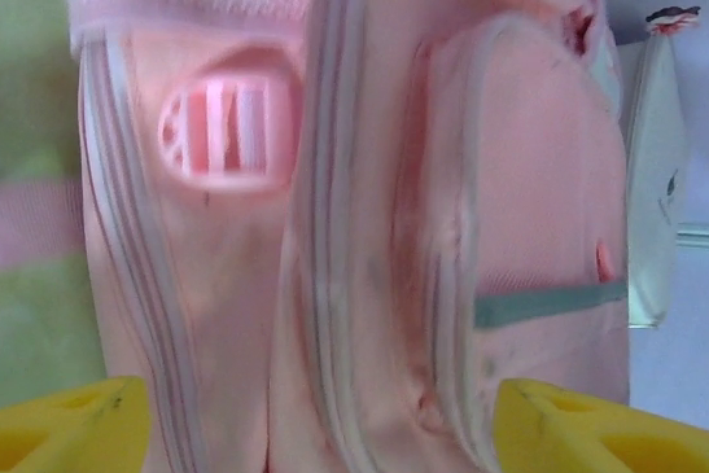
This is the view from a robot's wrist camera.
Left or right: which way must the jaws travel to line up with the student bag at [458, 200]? The student bag at [458, 200] is positioned to the gripper's right.
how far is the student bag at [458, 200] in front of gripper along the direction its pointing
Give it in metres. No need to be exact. The along-axis distance from the fingertips to the student bag at [458, 200] works out to 0.05 metres.
